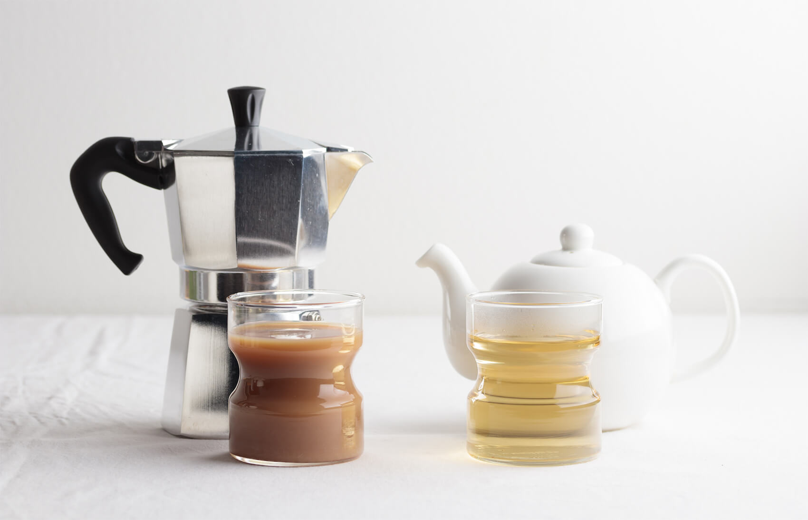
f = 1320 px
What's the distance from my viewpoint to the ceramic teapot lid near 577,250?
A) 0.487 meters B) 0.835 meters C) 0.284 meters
B)
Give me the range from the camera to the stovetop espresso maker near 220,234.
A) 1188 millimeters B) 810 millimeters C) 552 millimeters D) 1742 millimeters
B)
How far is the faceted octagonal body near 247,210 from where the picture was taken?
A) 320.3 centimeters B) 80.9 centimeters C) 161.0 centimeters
B)
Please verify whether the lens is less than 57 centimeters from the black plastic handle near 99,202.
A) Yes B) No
B)
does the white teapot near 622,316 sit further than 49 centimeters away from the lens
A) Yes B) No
A)
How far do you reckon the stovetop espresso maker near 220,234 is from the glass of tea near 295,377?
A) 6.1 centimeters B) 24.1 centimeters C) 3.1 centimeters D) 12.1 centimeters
D)
